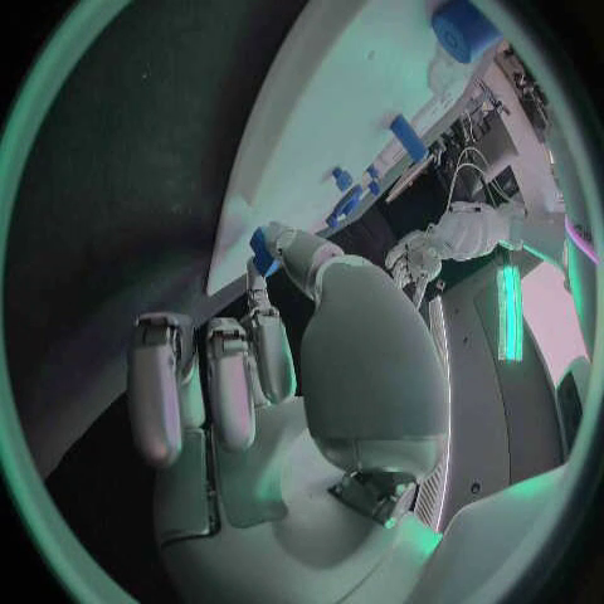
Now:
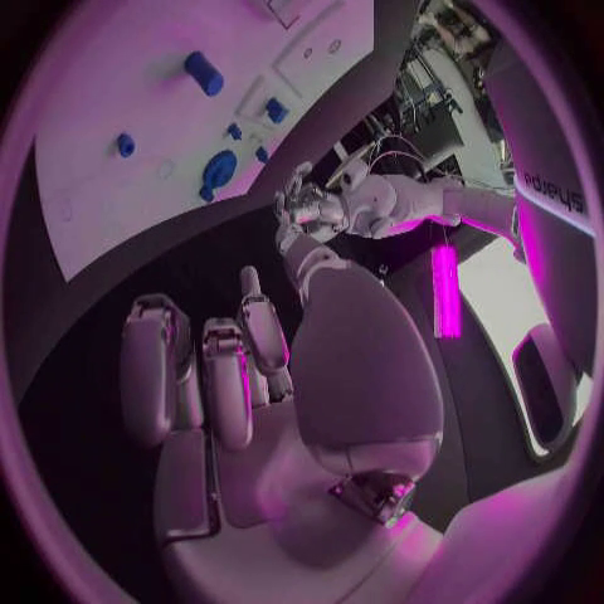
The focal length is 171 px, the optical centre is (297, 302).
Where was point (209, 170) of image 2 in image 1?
[344, 202]
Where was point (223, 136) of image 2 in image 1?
[362, 174]
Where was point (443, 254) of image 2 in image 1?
[508, 276]
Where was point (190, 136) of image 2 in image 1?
[349, 174]
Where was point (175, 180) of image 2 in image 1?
[321, 209]
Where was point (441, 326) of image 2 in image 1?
[504, 349]
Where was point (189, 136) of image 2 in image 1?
[349, 174]
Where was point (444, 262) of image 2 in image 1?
[509, 283]
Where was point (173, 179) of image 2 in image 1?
[321, 208]
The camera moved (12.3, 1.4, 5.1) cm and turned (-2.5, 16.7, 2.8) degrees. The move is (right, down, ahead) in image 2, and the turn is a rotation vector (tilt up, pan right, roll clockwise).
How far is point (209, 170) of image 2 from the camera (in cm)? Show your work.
Same point in image 1: (344, 202)
Lens distortion: too large to triangulate
Depth by eye ≈ 20.0 cm
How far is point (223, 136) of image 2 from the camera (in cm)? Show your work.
Same point in image 1: (362, 174)
Lens distortion: too large to triangulate
Depth by eye ≈ 17.4 cm
